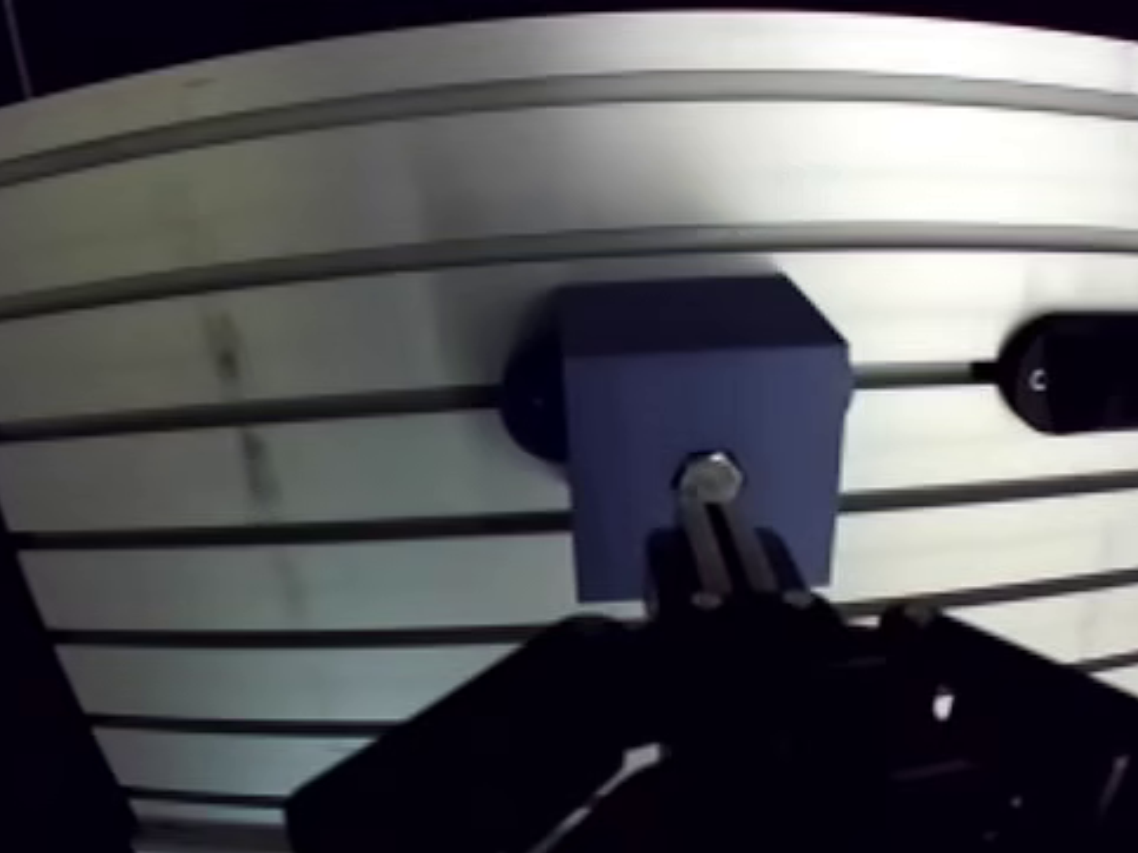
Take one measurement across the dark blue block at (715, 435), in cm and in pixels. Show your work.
Real size ≈ 7.3 cm
Endpoints: (569, 444), (842, 428)
Size in pixels = √((842 − 569)² + (444 − 428)²) = 273 px
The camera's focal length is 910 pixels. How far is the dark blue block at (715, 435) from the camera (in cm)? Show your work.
Depth = focal length × real size ÷ size in pixels = 910 × 7.3 ÷ 273 = 24.3 cm
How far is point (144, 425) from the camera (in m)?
0.32
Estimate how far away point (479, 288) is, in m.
0.29
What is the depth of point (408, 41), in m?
0.26
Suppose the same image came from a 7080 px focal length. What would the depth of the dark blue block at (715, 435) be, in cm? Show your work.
Depth = focal length × real size ÷ size in pixels = 7080 × 7.3 ÷ 273 = 189.3 cm
